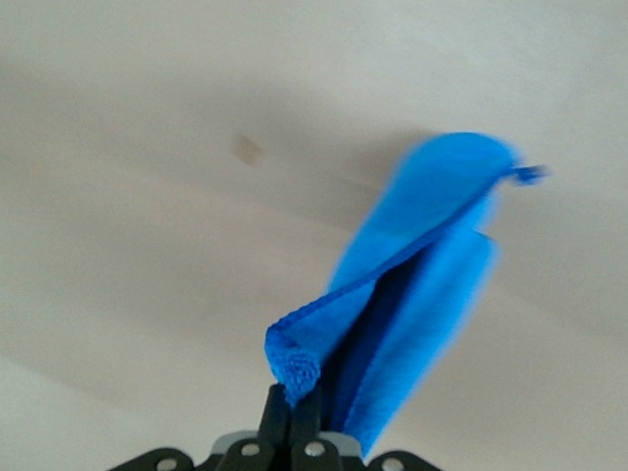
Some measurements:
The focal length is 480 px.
I wonder if pixel (504, 374) is further away from the camera than the towel at (412, 288). Yes
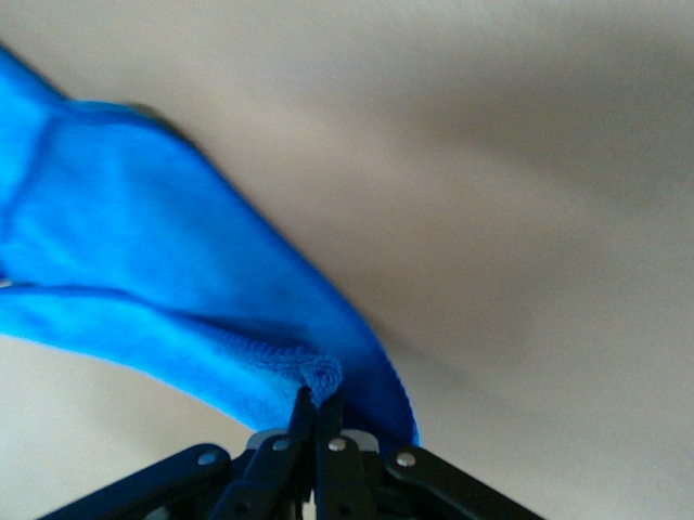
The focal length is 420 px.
I wonder if the towel at (141, 282) is further away from the camera than pixel (320, 443). Yes
